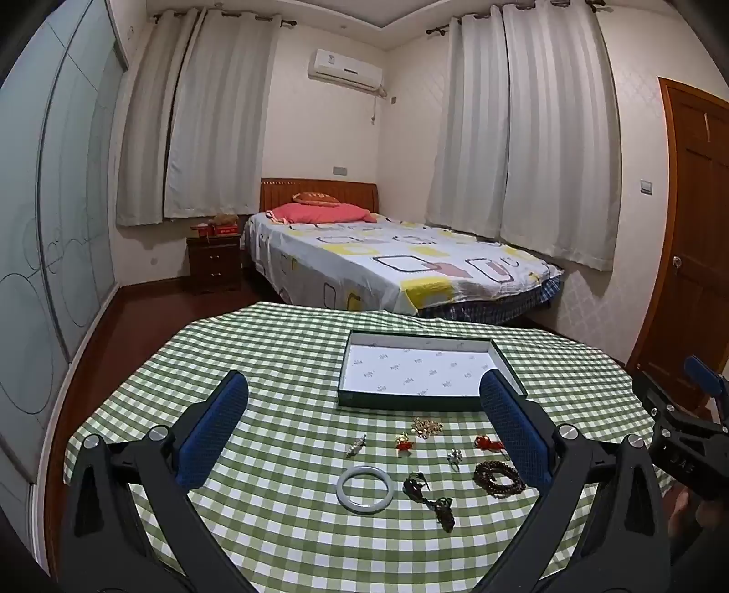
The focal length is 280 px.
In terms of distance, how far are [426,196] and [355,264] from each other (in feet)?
6.155

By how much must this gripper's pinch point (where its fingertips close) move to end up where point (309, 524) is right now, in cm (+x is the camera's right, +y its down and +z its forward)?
(-6.0, 21.7, 9.6)

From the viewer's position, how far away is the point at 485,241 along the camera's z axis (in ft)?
6.536

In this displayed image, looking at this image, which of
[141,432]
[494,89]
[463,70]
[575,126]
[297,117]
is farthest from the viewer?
[297,117]

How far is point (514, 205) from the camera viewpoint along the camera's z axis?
1.762 meters

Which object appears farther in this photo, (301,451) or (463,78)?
(463,78)

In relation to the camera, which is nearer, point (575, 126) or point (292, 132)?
point (575, 126)

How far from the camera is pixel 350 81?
2.408 meters

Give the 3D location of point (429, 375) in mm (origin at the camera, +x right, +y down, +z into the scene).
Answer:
(125, 156, 517)

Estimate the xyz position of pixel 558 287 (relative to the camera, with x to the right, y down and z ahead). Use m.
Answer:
(1.222, -0.043, 1.465)

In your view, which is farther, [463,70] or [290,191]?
[290,191]

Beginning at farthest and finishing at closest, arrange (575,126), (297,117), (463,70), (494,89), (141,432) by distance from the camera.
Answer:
(297,117)
(463,70)
(494,89)
(575,126)
(141,432)

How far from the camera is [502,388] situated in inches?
3.74

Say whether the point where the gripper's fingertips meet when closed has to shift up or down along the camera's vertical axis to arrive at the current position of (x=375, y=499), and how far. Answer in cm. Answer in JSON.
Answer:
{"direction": "down", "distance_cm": 20.7}

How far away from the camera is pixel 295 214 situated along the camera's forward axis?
7.236 ft

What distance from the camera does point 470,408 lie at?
0.418 m

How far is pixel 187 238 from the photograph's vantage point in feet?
6.173

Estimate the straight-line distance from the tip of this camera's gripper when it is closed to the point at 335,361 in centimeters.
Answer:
43.6

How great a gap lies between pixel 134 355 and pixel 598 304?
112.51 inches

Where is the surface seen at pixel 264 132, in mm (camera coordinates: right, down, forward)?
(-958, -1547, 2255)

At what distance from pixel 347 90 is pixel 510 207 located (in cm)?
216.7

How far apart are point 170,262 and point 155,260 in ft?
0.509

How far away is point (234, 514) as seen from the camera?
8.62 inches

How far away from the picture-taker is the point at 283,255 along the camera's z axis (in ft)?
5.203

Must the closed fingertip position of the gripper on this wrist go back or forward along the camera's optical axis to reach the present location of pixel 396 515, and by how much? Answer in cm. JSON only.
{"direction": "forward", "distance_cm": 11.5}

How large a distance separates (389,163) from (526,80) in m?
1.800

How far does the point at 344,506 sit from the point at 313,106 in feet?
10.195
